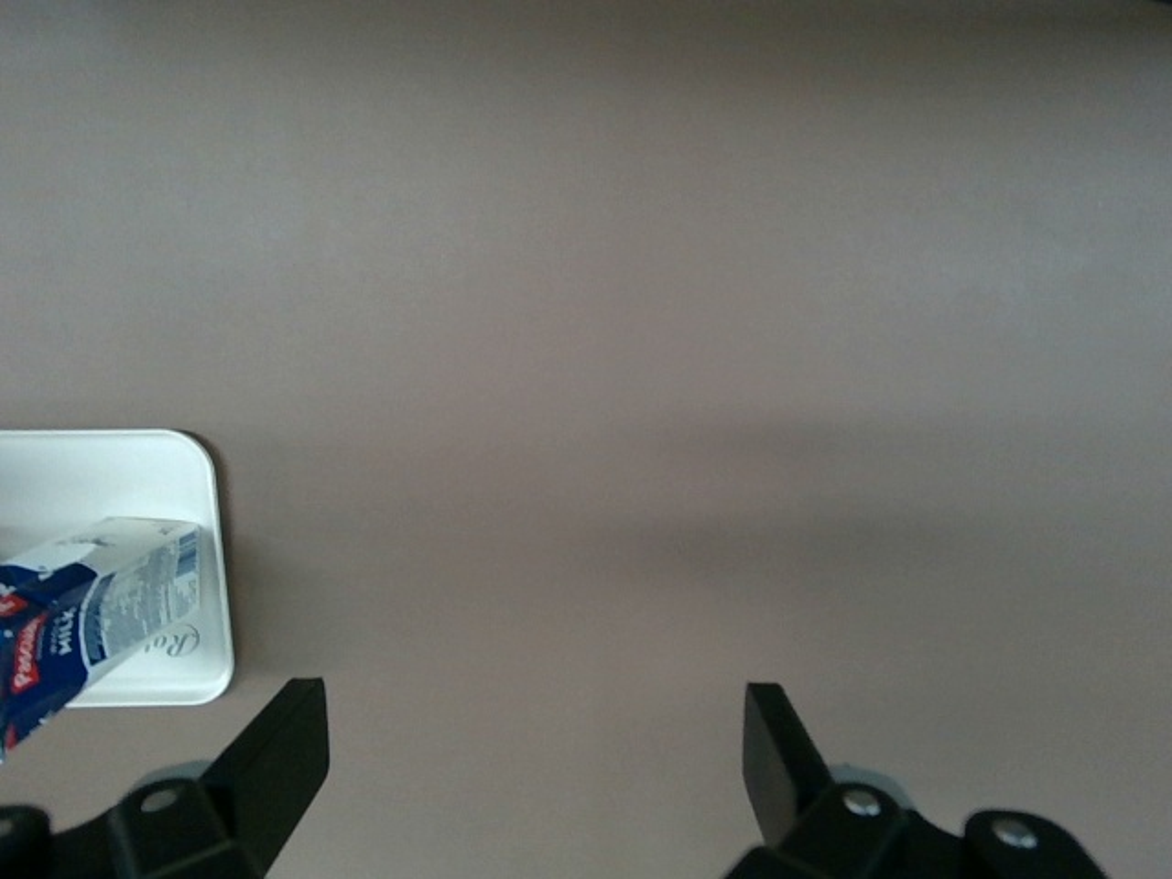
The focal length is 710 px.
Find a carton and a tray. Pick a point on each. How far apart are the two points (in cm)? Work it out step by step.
Carton: pixel (92, 594), depth ≈ 42.3 cm
Tray: pixel (66, 480), depth ≈ 52.9 cm
Offset across the image ≈ 11.3 cm
Depth offset = 52.9 - 42.3 = 10.6 cm
Total distance = √(offset across the image² + depth offset²) = √(11.3² + 10.6²) = 15.5 cm
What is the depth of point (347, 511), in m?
0.540
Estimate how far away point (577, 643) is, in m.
0.565
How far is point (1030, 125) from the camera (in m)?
0.501
